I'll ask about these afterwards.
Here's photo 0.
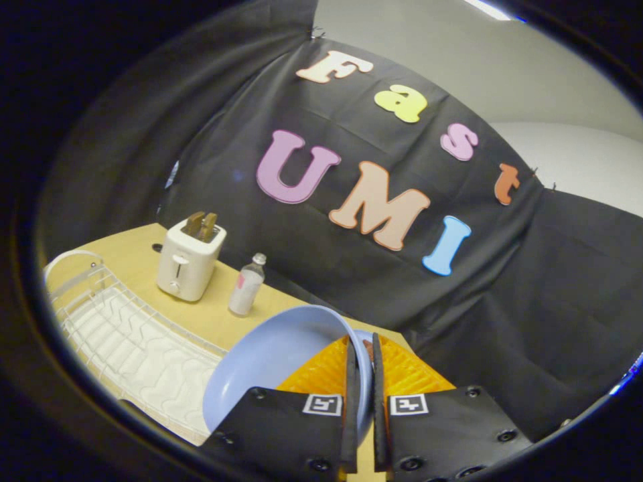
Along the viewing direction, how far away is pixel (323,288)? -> 0.947 metres.
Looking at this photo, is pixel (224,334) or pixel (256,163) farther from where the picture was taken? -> Pixel (256,163).
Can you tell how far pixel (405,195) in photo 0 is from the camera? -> 0.898 metres.
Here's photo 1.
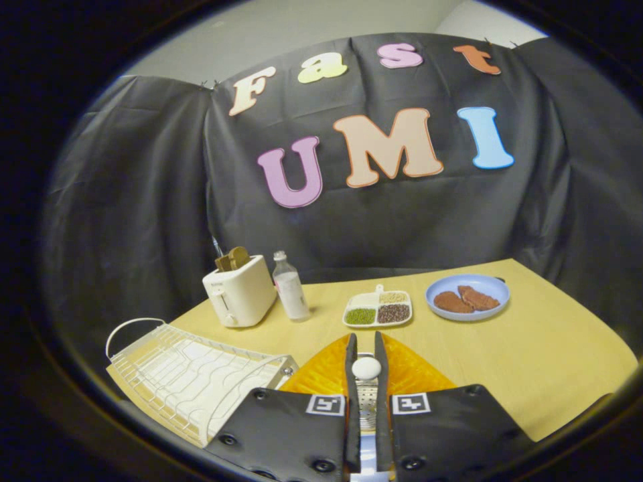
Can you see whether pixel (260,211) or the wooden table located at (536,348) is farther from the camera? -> Pixel (260,211).
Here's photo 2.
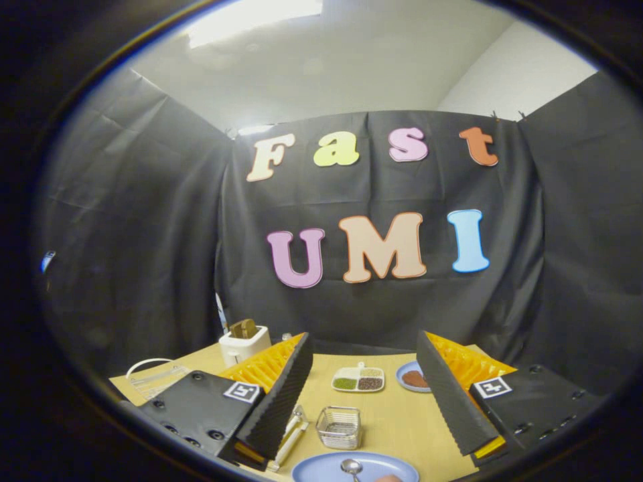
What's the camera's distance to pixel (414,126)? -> 1.008 metres.
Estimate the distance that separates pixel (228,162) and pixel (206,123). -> 0.406 metres.
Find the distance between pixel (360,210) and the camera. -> 1.008 metres.
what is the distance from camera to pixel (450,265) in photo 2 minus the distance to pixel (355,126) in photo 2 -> -0.311 metres.
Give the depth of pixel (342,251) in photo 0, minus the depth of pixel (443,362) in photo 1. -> 0.675 metres.
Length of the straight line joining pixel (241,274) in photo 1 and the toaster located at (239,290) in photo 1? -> 0.049 metres.
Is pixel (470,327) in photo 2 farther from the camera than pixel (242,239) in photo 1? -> No.
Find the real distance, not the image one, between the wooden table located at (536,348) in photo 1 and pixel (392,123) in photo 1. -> 0.906 metres.
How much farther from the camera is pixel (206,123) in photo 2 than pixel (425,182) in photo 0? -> 0.276 metres.
